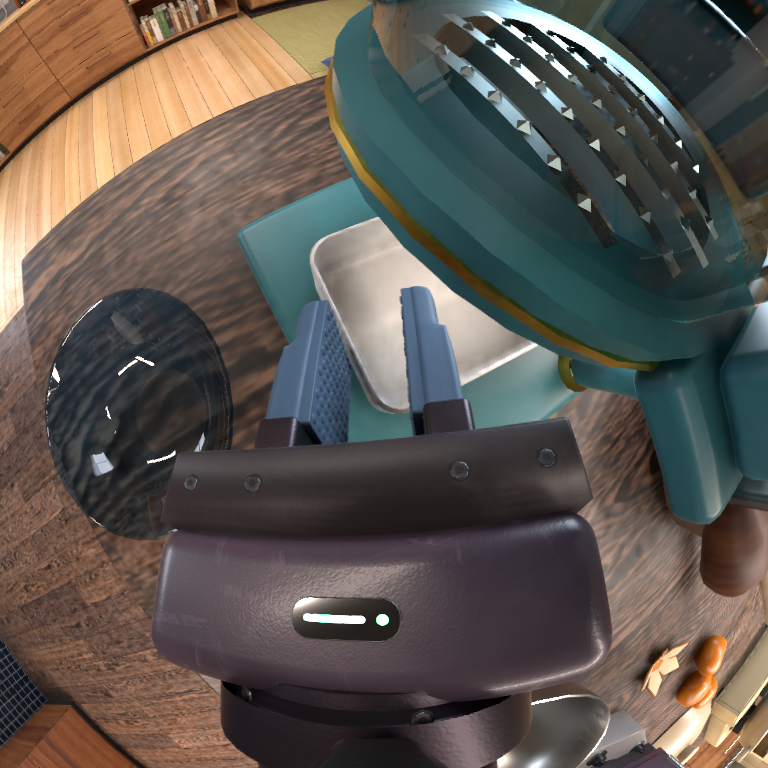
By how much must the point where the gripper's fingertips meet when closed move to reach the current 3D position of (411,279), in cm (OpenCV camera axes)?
(1.9, -3.6, 4.6)

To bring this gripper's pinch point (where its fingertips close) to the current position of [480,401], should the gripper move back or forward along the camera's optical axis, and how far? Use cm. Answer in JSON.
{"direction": "forward", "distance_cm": 4.8}

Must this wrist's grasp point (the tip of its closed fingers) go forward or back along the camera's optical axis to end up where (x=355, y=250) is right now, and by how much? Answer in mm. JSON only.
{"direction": "forward", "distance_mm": 33}

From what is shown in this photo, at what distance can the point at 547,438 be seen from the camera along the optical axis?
0.06m

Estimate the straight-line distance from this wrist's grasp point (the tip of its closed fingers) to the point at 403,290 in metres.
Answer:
0.02

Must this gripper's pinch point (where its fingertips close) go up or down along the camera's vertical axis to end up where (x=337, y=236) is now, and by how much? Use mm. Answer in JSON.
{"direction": "up", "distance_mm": 45}

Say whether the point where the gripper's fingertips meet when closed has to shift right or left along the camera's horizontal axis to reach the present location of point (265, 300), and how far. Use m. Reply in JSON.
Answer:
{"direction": "left", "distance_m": 0.064}

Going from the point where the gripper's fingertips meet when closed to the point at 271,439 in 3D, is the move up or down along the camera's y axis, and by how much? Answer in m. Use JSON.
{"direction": "down", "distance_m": 0.034}

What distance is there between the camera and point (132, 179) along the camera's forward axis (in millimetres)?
176

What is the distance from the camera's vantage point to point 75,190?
2.777ft

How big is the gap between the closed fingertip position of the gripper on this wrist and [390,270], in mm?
62

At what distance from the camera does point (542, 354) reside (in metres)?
0.18

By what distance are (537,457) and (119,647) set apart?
1624 millimetres

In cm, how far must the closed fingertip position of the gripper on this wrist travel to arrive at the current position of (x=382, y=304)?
4.9

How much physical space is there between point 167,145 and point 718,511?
0.35 metres

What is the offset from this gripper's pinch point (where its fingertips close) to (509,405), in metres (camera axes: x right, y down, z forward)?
(0.074, 0.032, 0.049)

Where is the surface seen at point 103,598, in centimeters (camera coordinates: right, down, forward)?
(-103.4, 79.1, 75.6)

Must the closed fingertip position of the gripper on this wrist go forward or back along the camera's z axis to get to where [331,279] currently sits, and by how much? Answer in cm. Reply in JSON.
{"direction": "forward", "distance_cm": 4.1}

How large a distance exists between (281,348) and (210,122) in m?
0.20

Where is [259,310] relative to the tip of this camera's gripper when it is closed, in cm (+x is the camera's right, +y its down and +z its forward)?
(-6.7, -2.2, 5.2)
